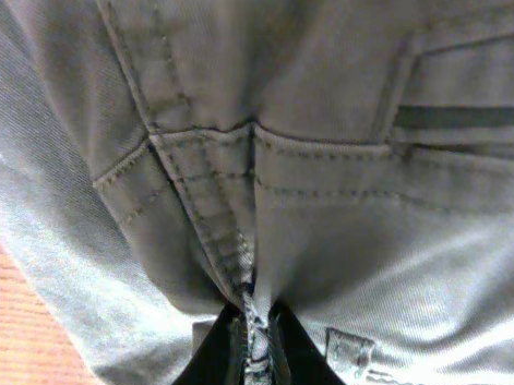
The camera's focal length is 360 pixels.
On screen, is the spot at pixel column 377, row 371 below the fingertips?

Yes.

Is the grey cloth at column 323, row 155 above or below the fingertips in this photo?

The grey cloth at column 323, row 155 appears above the fingertips in the photo.

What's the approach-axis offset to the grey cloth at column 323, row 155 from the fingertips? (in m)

About 0.012 metres along the axis.

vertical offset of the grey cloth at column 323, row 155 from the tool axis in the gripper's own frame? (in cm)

The gripper should go 4.3 centimetres up.

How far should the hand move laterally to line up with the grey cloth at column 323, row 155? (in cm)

1.7 centimetres right, approximately.

